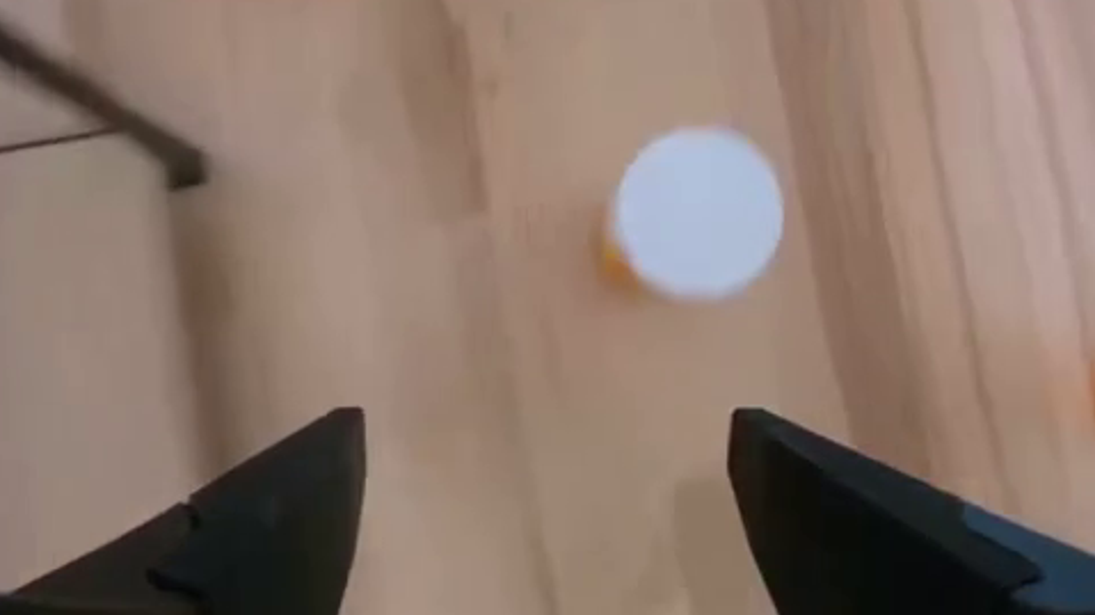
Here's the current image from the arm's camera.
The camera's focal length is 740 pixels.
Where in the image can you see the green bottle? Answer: green bottle not found
